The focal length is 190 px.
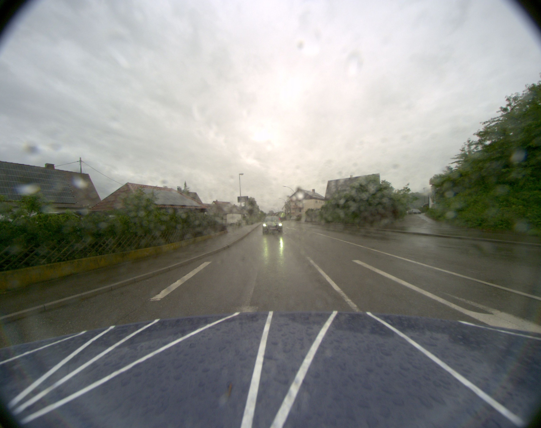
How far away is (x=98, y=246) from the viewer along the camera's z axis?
6.04 metres

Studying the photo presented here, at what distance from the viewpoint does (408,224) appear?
18.2 meters

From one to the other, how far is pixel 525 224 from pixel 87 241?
61.9ft

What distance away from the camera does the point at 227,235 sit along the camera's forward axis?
623 inches

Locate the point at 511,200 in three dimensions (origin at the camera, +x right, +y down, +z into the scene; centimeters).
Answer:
(1447, -92, 1143)

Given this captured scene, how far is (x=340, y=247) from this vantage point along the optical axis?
371 inches

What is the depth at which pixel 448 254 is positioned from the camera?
6997 mm

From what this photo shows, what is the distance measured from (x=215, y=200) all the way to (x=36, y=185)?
5284 centimetres

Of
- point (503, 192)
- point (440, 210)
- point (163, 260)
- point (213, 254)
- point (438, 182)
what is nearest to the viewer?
point (163, 260)

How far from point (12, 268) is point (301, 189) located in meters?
68.5

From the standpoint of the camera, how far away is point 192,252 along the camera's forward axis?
8.79 metres

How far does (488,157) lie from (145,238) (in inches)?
788

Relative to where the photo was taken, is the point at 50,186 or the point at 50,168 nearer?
the point at 50,186

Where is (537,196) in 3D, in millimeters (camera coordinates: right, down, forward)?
(13907, -1007, 9946)

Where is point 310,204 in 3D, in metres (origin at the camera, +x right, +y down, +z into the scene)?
(13.94, -4.15, 68.06)

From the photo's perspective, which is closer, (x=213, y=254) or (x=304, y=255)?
(x=304, y=255)

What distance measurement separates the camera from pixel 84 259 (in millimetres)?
5722

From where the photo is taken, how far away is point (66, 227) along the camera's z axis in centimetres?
553

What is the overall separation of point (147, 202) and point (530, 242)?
1885 cm

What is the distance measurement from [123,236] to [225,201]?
7229cm

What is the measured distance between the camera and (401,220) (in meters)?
20.6

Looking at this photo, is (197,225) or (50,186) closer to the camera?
(197,225)

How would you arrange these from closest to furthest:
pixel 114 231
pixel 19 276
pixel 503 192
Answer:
pixel 19 276
pixel 114 231
pixel 503 192
